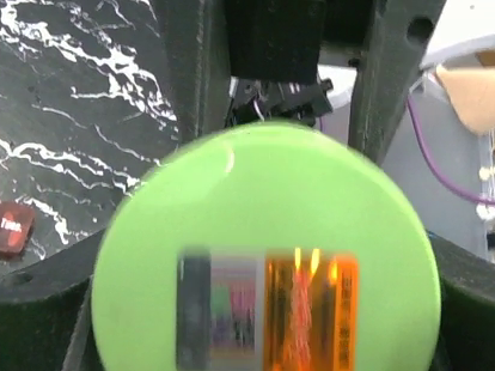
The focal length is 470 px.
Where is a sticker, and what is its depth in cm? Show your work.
Pixel: (273, 318)
Opposite edges: (177, 313), (356, 316)
Size in pixels = √((356 - 177)² + (316 - 313)²) = 179 px
True size ≈ 2.5 cm
Distance from the camera = focal length × true size / size in pixels = 470 × 2.5 / 179 = 6.6 cm
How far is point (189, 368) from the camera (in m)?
0.065
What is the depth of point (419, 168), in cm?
75.1
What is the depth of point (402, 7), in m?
0.139
